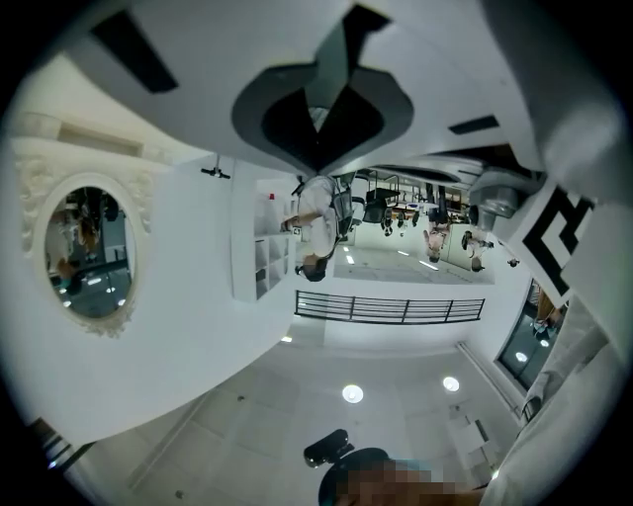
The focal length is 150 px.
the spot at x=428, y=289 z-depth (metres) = 3.5
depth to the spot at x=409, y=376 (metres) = 3.3
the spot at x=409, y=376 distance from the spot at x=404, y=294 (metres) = 2.8
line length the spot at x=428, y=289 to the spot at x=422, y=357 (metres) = 2.6
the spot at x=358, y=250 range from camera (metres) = 5.6
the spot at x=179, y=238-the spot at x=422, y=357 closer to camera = spot at x=179, y=238
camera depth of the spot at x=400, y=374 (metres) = 3.5
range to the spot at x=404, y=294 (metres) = 3.6
